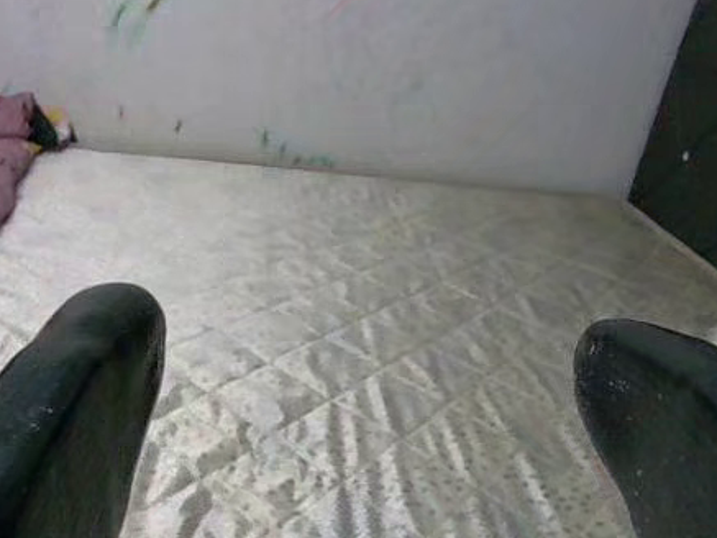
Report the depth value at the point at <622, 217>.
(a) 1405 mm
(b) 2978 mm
(a) 1405 mm
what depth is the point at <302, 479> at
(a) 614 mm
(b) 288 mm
(a) 614 mm
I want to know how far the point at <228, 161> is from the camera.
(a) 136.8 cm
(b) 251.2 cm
(a) 136.8 cm
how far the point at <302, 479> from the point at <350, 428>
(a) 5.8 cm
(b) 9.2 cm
(b) 9.2 cm
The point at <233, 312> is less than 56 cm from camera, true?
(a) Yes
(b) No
(b) No
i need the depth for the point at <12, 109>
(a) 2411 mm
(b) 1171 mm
(b) 1171 mm
